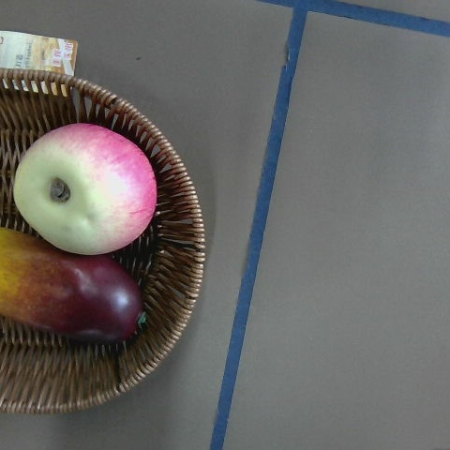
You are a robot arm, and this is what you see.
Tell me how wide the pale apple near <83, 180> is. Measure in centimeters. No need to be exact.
about 8 cm
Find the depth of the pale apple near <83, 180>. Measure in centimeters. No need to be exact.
about 24 cm
